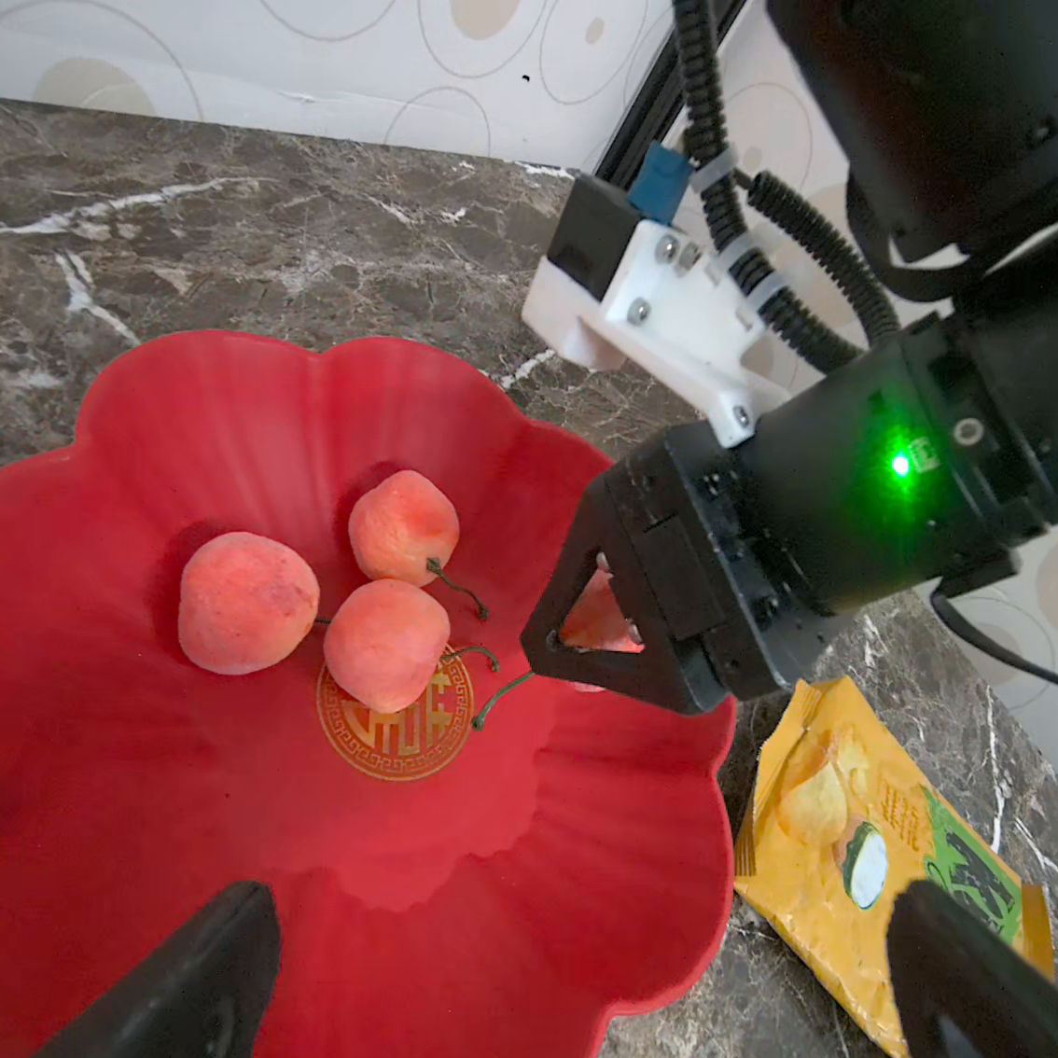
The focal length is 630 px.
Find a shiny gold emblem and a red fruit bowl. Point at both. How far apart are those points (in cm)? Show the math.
Shiny gold emblem: pixel (406, 744), depth ≈ 23.2 cm
Red fruit bowl: pixel (499, 876), depth ≈ 22.2 cm
Offset across the image ≈ 5.5 cm
Depth offset = 23.2 - 22.2 = 1.0 cm
Straight-line distance = √(offset across the image² + depth offset²) = √(5.5² + 1.0²) = 5.6 cm
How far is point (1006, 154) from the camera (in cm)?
10.7
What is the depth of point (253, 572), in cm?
19.4
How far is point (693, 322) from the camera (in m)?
0.190
